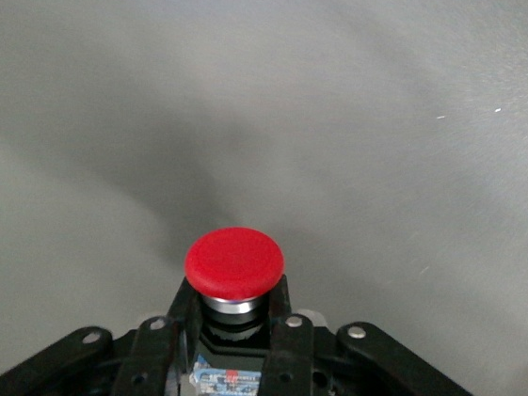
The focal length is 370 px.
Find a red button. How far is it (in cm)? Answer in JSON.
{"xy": [233, 263], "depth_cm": 13.6}
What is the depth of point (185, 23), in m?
0.171
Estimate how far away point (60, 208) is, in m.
0.226
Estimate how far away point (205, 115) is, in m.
0.188
